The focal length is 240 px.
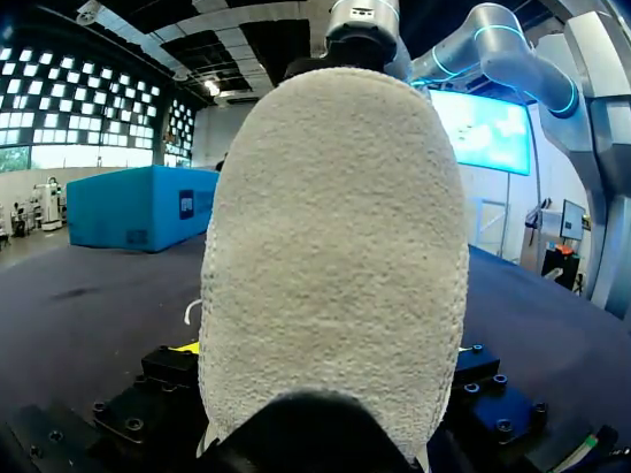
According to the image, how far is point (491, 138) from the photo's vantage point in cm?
148.6

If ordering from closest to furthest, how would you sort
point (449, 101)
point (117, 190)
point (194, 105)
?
point (117, 190)
point (449, 101)
point (194, 105)

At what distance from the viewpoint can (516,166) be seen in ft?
4.66

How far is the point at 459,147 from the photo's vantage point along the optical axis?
5.402 ft

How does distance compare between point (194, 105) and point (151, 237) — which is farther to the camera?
point (194, 105)

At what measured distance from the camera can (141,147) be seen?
4.35 meters

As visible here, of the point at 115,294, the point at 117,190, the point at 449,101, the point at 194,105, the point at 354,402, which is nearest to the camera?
the point at 354,402

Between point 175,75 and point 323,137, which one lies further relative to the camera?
point 175,75

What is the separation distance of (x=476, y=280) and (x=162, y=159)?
255.15 inches

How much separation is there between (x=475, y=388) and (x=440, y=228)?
2.12 inches

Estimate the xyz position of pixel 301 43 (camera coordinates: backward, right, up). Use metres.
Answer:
(-3.906, -0.320, 4.047)

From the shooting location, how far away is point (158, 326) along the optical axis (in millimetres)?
150

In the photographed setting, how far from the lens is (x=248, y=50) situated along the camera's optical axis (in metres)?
3.71

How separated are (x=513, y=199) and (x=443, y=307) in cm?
354.3

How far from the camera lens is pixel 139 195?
312 millimetres

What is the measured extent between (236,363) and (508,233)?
3605mm

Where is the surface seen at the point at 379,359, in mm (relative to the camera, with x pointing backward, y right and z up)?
(-40, 12, -23)

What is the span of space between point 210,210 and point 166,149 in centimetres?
604.0

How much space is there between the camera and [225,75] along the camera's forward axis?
4783mm

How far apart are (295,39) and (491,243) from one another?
199.76 inches

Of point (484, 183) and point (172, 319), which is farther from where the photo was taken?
point (484, 183)

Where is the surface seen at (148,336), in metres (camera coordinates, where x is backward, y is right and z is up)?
(-0.135, -0.122, -0.071)

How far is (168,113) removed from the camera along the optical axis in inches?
187.17
